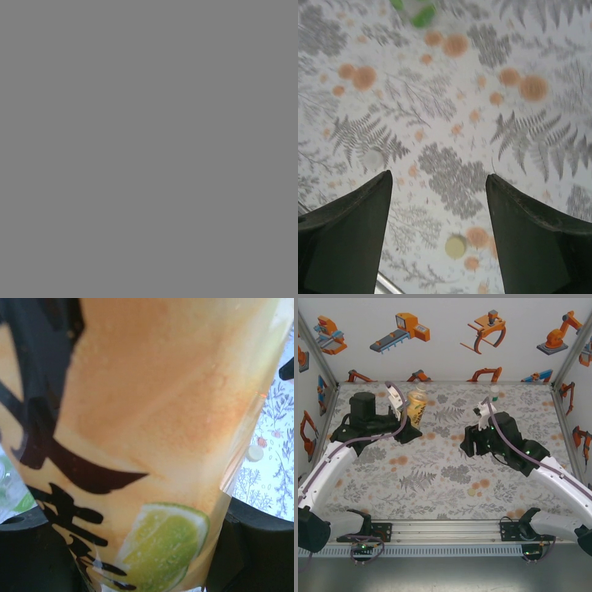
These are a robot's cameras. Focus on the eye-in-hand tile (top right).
Relative to my gripper, is the pale yellow cap at (455, 246) on the left or the right?
a: left
b: right
b
I need to line up with the whitish cap at (372, 159). How far sideways?
a: left: 11.6 cm
b: right: 11.6 cm
a
